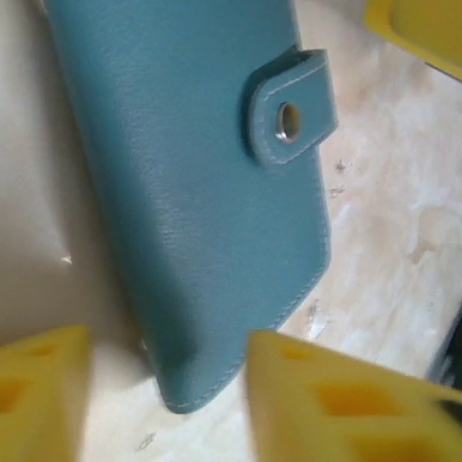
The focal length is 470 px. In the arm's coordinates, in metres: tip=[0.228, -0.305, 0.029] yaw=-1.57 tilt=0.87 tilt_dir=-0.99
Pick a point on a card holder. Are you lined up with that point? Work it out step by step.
Card holder: at (183, 126)
Going straight down, the gripper lands at: (159, 347)
Offset right in the image ~ 0.001 m
Offset up in the image ~ 0.044 m
Image right, in the arm's axes = (cos(yaw), sin(yaw)) = (cos(-1.57), sin(-1.57)) = (0.001, -1.000)
Image up, in the arm's axes = (-sin(yaw), cos(yaw)) = (1.000, 0.001)
Move = offset right * image right + offset up * image up = 0.001 * (0.001, -1.000) + 0.044 * (1.000, 0.001) = (0.044, -0.001) m
Target = tip + move = (0.228, -0.305) + (0.044, -0.001) = (0.272, -0.306) m
Length of the move = sqrt(0.044**2 + (-0.001)**2) = 0.044 m
Lined up (within 0.02 m)? 0.044 >= 0.02, so no
